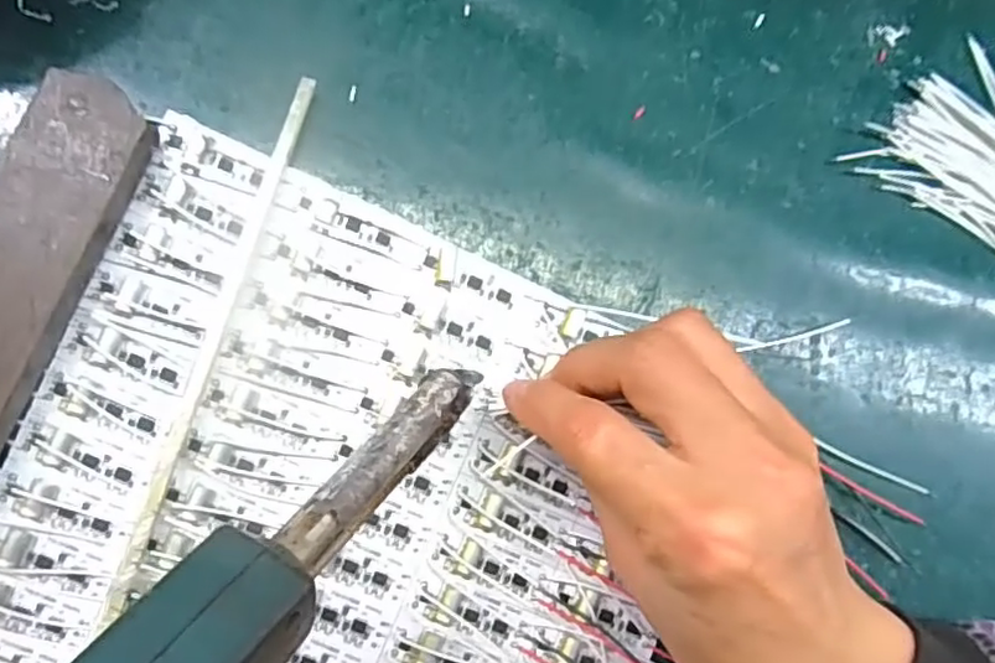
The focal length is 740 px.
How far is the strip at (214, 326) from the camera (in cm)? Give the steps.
Opposite edges: (312, 80), (104, 628)
Physical size: about 19.2 cm
Size in the image = sqrt((312 - 104)^2 + (628 - 80)^2) = 586 px
Distance = focal length * physical size / size in the image = 740 * 19.2 / 586 = 24.2 cm
